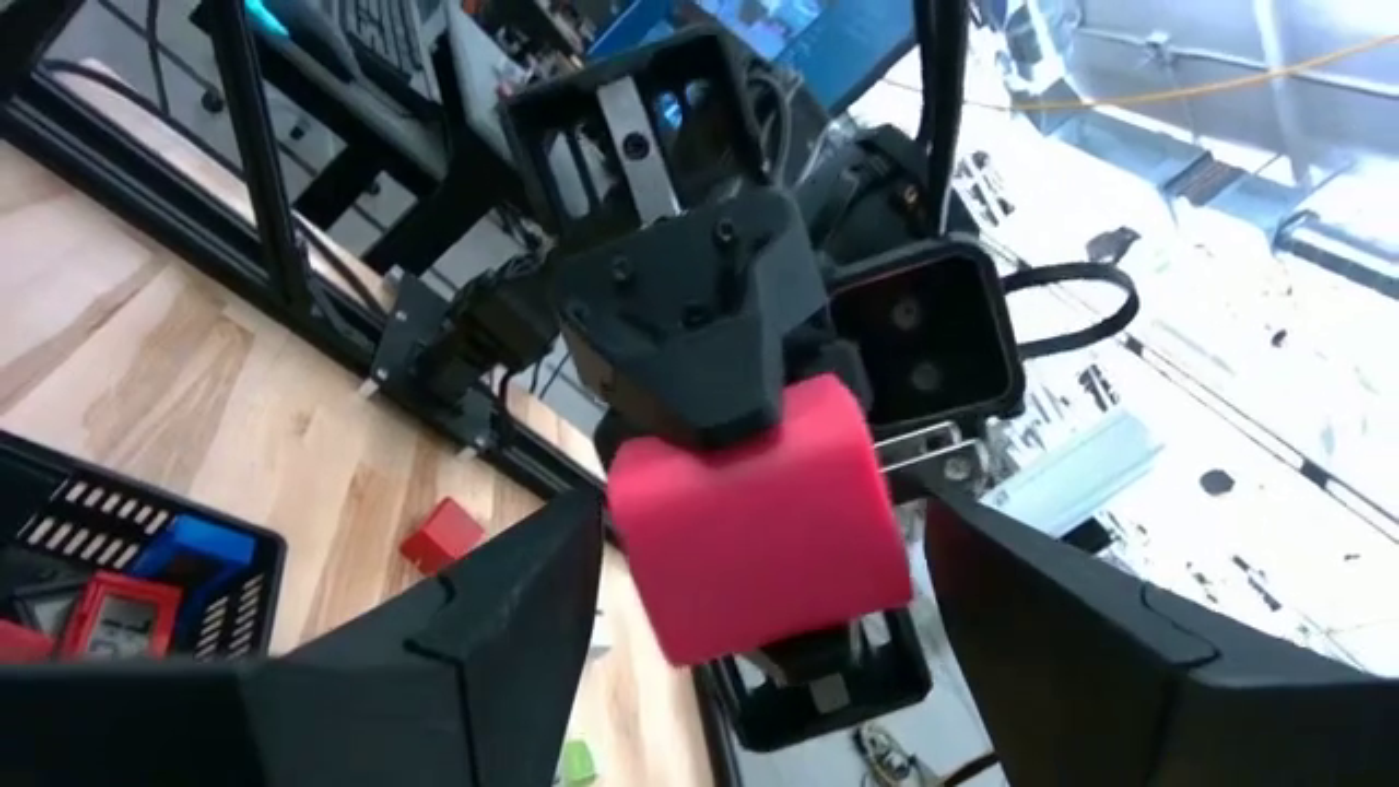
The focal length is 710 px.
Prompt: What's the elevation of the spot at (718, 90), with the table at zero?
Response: approximately 37.4 centimetres

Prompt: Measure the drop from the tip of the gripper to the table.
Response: approximately 34.0 centimetres

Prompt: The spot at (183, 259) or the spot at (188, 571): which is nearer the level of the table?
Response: the spot at (183, 259)

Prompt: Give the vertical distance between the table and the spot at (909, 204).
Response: approximately 40.2 centimetres

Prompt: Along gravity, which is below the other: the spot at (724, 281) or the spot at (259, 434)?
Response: the spot at (259, 434)

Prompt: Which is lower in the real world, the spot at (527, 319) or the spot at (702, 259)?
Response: the spot at (527, 319)

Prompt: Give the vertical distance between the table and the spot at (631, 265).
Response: approximately 33.8 centimetres

